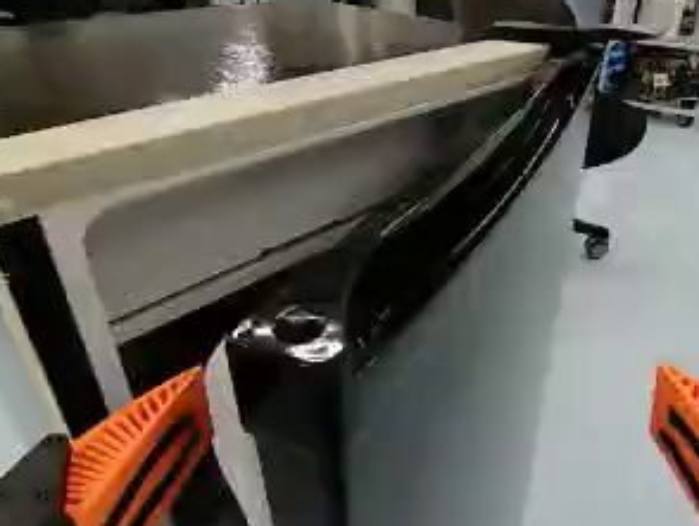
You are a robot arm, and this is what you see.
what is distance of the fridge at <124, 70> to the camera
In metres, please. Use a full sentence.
The fridge at <124, 70> sits 0.395 m from the camera.

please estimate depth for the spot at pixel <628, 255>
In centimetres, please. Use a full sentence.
From the lens, the spot at pixel <628, 255> is about 168.4 cm away.

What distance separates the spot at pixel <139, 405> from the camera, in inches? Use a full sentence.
Measured from the camera, the spot at pixel <139, 405> is 6.5 in away.

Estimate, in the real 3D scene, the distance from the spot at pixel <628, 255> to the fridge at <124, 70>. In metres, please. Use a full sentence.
Going straight from the spot at pixel <628, 255> to the fridge at <124, 70> covers 1.649 m.

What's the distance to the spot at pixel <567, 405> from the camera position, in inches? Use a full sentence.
Measured from the camera, the spot at pixel <567, 405> is 45.9 in away.

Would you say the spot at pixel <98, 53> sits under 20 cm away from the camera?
Nope

